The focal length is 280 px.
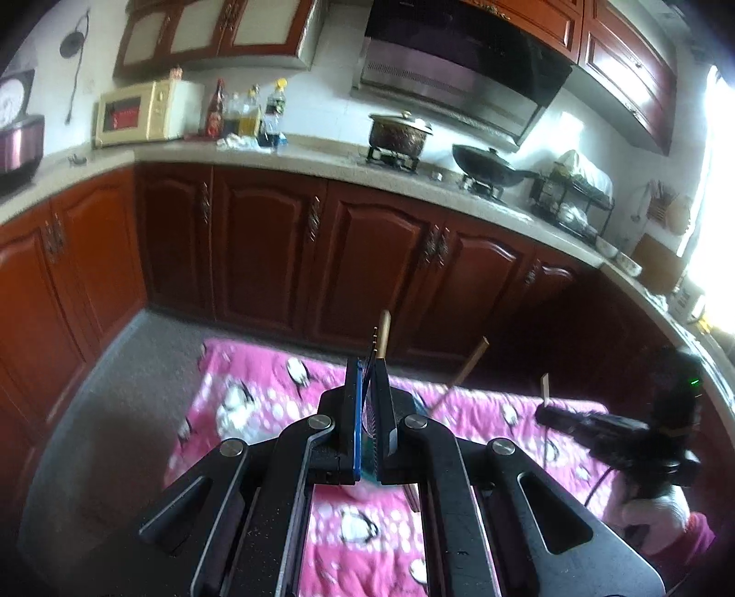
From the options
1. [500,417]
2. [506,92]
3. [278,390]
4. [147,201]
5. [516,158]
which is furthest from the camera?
[516,158]

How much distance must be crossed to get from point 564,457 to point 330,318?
92.6cm

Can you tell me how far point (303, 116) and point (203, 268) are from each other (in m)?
0.86

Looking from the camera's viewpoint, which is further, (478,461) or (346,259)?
(346,259)

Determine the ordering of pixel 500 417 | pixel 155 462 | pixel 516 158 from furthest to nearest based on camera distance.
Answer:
pixel 516 158
pixel 155 462
pixel 500 417

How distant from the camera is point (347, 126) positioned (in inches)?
46.61

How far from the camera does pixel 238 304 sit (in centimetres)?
108.2

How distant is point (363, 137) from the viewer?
47.78 inches

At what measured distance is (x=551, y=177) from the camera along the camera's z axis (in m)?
1.18

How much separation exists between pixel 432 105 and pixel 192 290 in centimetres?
136.1

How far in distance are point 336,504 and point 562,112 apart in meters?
1.86

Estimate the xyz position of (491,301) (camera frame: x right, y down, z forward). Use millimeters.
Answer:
(511, 2, 1054)

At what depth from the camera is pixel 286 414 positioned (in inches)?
14.93

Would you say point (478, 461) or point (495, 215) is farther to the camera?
point (495, 215)

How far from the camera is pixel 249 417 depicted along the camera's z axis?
350mm

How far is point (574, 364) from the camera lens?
3.237 ft

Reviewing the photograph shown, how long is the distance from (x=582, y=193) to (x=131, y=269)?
2209mm

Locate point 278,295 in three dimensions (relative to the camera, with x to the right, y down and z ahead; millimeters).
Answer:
(-327, -21, 1055)

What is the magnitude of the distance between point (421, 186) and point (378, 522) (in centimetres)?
84.1

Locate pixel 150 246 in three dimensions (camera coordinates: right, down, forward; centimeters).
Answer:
(-88.2, -22.5, 91.9)

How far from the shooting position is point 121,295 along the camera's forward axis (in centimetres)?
85.8

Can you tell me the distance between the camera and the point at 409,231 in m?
0.91

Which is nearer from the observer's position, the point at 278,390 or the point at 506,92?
the point at 278,390
